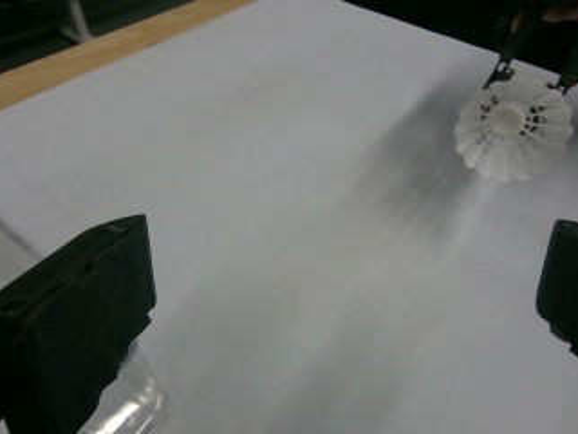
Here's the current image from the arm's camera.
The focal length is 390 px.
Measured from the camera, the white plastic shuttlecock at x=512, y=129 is 27cm away.
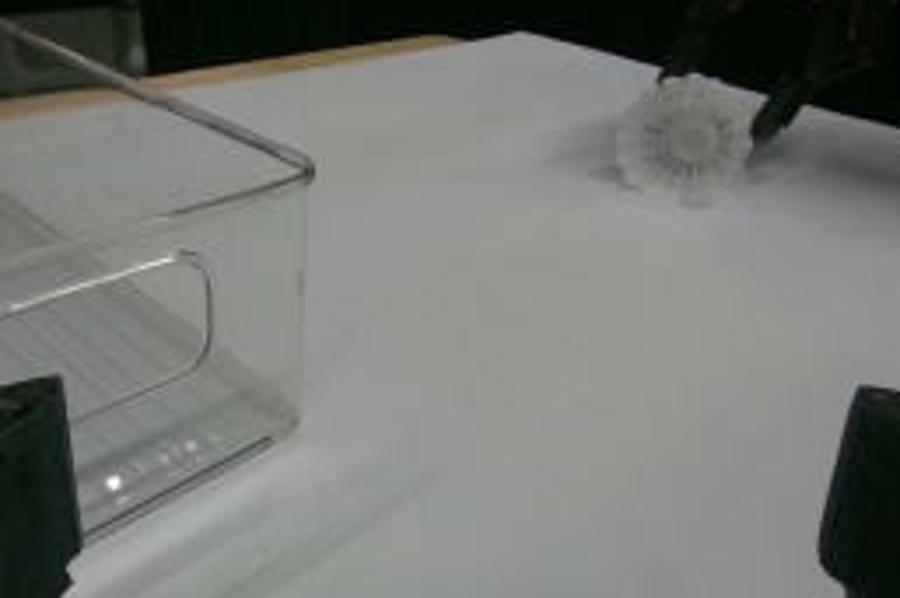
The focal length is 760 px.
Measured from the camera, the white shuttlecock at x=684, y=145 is 40cm away.
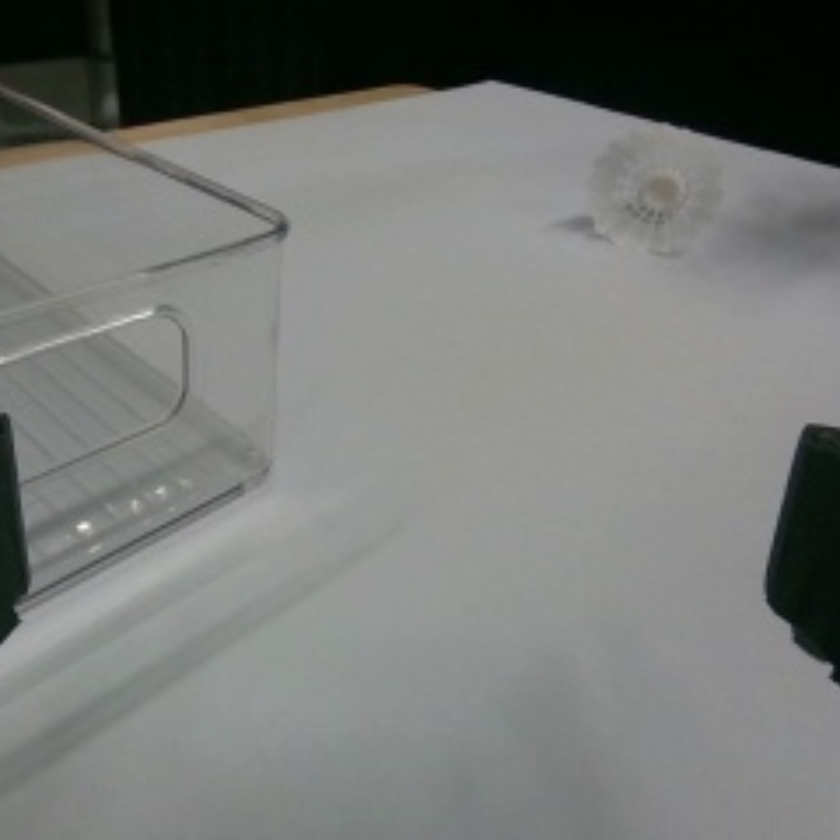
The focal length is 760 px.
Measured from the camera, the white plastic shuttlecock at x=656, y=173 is 39cm away.
